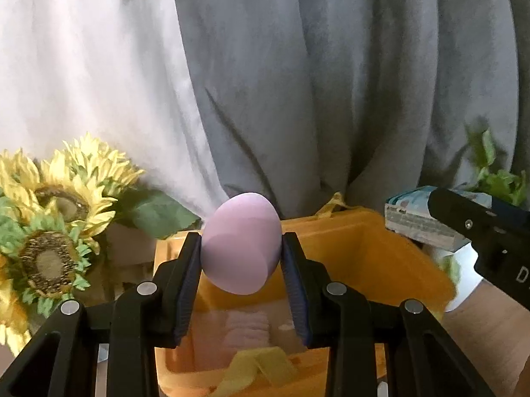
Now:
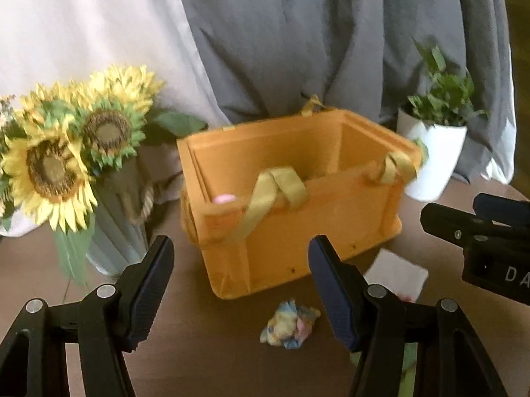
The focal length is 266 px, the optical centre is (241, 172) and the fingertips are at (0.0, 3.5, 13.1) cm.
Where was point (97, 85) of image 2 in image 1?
[57, 171]
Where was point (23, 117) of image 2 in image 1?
out of view
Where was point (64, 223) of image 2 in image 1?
[9, 343]
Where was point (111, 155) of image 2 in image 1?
[50, 299]
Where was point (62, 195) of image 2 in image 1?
[4, 321]
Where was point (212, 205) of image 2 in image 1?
[176, 377]
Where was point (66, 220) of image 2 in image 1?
[10, 343]
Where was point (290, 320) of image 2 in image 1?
out of view
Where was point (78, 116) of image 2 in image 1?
[16, 234]
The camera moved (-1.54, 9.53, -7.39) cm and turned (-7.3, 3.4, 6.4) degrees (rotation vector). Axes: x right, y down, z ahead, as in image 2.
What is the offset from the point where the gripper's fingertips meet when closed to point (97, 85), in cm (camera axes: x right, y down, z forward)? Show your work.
Same point in image 1: (57, 171)
Lens distortion: too large to triangulate
Estimated depth: about 26.7 cm
Right of the camera: about -17.0 cm
Down from the camera: about -10.2 cm
From the fingertips = (right, down, depth) - fingertips = (-17.0, -10.2, 26.7) - (0.0, 3.5, 13.1) = (-17.0, -13.7, 13.6) cm
Between the fingers? no
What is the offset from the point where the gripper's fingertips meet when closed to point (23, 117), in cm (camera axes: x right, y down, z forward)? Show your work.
Same point in image 1: out of view, so can't triangulate
Estimated depth: about 17.7 cm
Right of the camera: about -19.8 cm
Down from the camera: about -5.0 cm
From the fingertips = (right, down, depth) - fingertips = (-19.8, -5.0, 17.7) - (0.0, 3.5, 13.1) = (-19.8, -8.5, 4.6) cm
Between the fingers? no
